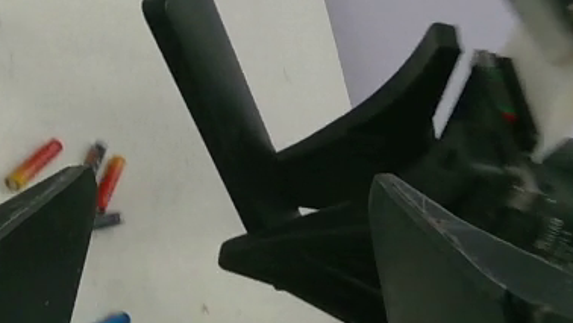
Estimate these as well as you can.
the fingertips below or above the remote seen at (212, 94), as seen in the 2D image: below
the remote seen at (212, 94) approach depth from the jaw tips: 2.6 in
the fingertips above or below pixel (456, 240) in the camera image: above
